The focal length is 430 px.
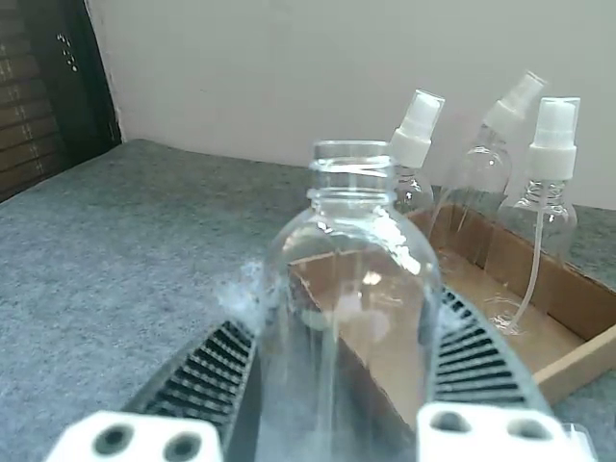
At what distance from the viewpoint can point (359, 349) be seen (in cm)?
10.1

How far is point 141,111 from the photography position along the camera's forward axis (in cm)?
56.4

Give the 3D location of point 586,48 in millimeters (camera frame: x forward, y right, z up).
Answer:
(351, 226, 147)

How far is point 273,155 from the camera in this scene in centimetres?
51.9

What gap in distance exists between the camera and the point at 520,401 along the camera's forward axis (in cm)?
8.3

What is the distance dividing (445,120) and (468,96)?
0.030 m

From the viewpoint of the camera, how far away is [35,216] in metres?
0.433

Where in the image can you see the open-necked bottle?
[352, 280]

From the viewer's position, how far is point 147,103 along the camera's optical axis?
1.817ft

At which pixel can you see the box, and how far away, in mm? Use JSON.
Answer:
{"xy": [577, 356], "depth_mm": 216}

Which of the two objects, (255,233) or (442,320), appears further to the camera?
(255,233)

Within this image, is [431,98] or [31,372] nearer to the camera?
[431,98]

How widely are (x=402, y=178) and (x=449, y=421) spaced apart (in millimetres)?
196

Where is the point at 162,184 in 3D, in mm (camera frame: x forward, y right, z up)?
(484, -163, 51)

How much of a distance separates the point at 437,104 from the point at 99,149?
1.569ft

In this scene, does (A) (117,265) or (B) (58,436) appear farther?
(A) (117,265)

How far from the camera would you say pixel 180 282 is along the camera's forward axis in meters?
0.338

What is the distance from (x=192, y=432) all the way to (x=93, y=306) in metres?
0.280

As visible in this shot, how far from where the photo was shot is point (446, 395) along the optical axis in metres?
0.090
